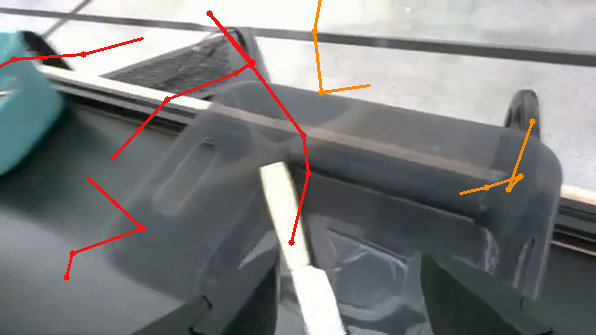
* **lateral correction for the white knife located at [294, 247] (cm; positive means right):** -2.6
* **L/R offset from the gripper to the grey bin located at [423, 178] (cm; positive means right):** +6.0
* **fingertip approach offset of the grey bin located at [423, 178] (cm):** 13.6
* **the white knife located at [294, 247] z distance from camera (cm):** 23.6
